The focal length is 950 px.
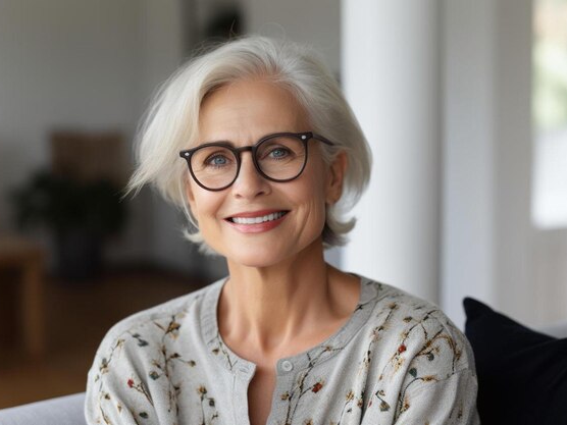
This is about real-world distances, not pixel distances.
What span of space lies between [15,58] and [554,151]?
8.10 ft

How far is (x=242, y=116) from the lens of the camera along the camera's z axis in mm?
1526

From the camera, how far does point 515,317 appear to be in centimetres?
411

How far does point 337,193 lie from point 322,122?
0.51 feet

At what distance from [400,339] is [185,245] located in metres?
2.33

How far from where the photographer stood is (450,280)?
3964 millimetres

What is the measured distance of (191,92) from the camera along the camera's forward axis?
5.04 ft

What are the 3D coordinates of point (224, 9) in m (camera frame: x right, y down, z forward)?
(-0.23, -0.79, 3.73)

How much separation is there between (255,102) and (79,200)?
2141 mm

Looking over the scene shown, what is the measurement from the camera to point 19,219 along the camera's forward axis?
3.39m

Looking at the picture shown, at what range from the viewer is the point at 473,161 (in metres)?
3.90

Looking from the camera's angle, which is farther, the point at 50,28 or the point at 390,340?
the point at 50,28

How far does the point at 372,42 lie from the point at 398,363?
1.35 m

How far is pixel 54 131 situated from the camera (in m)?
3.42

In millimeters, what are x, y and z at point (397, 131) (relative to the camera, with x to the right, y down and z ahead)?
(318, -225, 2668)

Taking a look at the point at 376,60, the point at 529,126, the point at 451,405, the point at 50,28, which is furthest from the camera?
the point at 529,126

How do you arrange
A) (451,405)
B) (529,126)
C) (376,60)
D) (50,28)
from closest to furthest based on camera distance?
(451,405) → (376,60) → (50,28) → (529,126)

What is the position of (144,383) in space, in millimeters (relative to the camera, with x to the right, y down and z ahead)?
(-225, 277, 1547)

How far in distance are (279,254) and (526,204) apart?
8.90 ft

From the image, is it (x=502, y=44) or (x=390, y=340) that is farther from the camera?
(x=502, y=44)

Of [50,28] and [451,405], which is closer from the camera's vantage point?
[451,405]

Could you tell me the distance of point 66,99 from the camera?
342 centimetres

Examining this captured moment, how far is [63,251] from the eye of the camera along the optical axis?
3.51 m
